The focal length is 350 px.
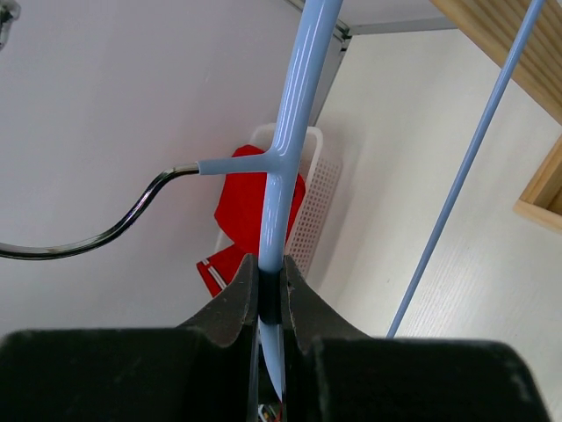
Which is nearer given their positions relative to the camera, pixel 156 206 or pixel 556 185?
pixel 556 185

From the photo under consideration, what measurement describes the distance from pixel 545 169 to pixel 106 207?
74.0 centimetres

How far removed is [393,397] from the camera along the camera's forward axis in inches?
1.22

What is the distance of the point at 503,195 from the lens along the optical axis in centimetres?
45.8

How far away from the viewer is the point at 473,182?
0.492m

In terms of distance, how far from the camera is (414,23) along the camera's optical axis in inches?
25.31

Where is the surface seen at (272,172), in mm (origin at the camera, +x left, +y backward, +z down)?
(2, -103, -12)

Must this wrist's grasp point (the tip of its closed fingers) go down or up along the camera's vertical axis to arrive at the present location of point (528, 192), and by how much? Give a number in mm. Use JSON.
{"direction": "up", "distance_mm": 44}

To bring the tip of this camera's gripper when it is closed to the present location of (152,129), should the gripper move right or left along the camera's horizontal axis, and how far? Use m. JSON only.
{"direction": "left", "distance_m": 0.260}

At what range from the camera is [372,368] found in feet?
0.107

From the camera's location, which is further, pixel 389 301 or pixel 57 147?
pixel 57 147

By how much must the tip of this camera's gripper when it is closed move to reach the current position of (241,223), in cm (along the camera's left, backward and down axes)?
(8.1, -59.7, 0.1)

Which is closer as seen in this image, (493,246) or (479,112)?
(493,246)

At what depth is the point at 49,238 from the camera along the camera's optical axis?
2.231ft

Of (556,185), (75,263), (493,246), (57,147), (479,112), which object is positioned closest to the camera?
(556,185)

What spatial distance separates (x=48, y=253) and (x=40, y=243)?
26 millimetres

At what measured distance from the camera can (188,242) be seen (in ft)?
2.763

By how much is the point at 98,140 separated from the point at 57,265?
0.277 metres

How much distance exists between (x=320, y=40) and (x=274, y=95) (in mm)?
765

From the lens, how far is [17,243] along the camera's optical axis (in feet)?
2.149

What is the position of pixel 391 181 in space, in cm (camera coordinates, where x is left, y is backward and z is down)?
(-19.4, -60.5, -5.7)

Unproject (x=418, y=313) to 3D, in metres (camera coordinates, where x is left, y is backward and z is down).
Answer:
(-0.207, -0.514, 0.149)

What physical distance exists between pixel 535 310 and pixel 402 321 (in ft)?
0.585

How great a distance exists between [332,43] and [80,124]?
593 millimetres

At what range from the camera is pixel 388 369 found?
0.033 metres

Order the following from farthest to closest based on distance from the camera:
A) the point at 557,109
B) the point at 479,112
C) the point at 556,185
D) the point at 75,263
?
the point at 75,263, the point at 479,112, the point at 556,185, the point at 557,109

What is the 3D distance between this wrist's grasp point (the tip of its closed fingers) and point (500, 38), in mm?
208
